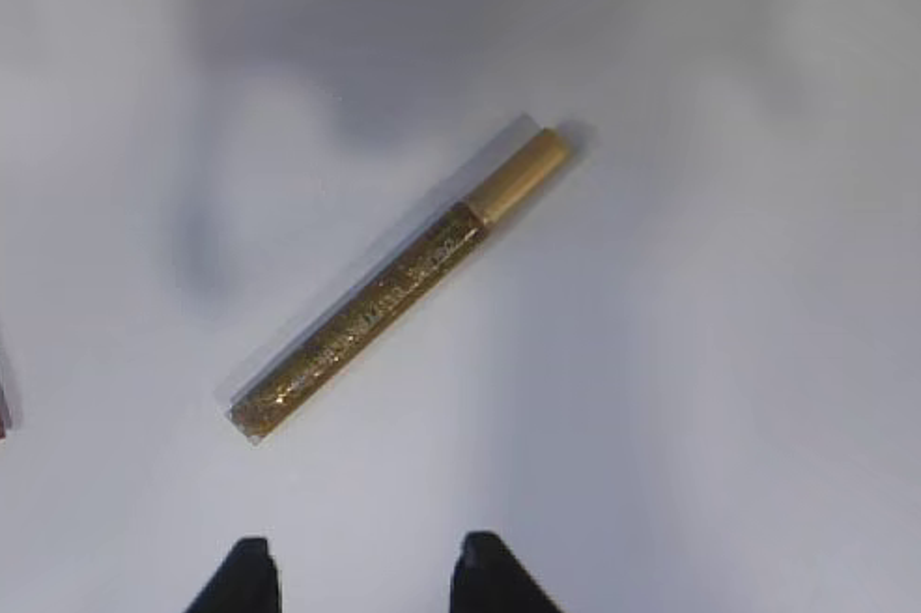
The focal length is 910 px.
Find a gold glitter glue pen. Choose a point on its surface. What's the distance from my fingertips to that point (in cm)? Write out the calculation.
Where the fingertips would meet: pixel (359, 563), depth ~ 12.1 cm
Gold glitter glue pen: pixel (462, 228), depth ~ 27.2 cm
Forward = object depth - fingertip depth = 27.2 - 12.1 = 15.1 cm
Right of the fingertips ~ 2.9 cm
Down from the fingertips ~ -6.8 cm
Straight-line distance = sqrt(forward**2 + right**2 + down**2) = sqrt(15.1**2 + 2.9**2 + (-6.8)**2) = 16.8 cm
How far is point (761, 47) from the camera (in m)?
0.268
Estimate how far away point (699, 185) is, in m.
0.277
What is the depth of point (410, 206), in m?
0.281
